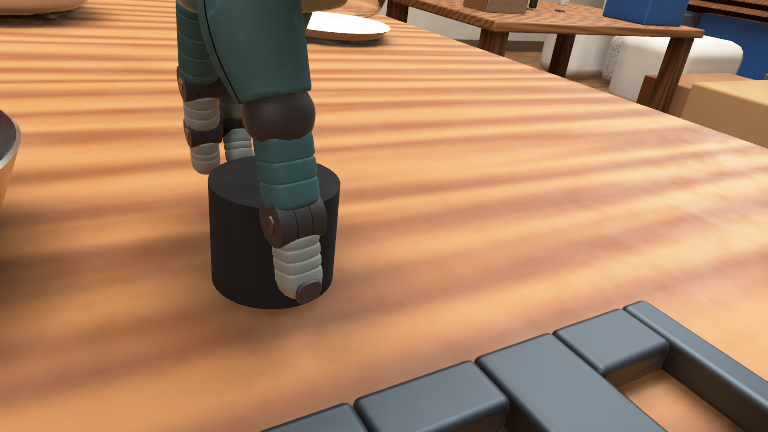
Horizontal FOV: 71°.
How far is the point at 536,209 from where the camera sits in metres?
0.329

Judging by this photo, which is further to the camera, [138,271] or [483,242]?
[483,242]

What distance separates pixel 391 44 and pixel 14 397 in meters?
0.698

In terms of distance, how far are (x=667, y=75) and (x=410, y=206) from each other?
11.790 ft

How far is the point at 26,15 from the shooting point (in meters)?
0.656

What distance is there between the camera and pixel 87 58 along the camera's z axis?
523mm

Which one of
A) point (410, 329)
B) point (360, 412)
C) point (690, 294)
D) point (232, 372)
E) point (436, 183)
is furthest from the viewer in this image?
point (436, 183)

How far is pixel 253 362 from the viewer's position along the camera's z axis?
18.8 centimetres

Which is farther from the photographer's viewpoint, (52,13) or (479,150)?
(52,13)

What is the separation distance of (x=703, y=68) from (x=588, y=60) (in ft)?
4.161

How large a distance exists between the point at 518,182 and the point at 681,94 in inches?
142.13

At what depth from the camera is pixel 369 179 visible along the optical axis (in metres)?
0.341

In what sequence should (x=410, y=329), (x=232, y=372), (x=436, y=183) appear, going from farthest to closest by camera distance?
1. (x=436, y=183)
2. (x=410, y=329)
3. (x=232, y=372)

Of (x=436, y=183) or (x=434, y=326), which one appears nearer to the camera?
(x=434, y=326)

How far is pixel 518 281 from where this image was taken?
25.4 centimetres

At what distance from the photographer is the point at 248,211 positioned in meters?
0.196

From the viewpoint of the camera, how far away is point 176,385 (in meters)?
0.175

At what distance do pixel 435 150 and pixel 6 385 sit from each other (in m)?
0.299

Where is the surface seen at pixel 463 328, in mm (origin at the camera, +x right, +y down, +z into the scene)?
(32, 45, 218)

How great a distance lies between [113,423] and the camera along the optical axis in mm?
160

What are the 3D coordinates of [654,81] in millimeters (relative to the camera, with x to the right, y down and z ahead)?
(1778, -884, 3554)

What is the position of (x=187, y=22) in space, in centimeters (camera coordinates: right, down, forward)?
(-7.6, -7.5, 20.8)

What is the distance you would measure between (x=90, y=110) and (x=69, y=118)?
0.022m
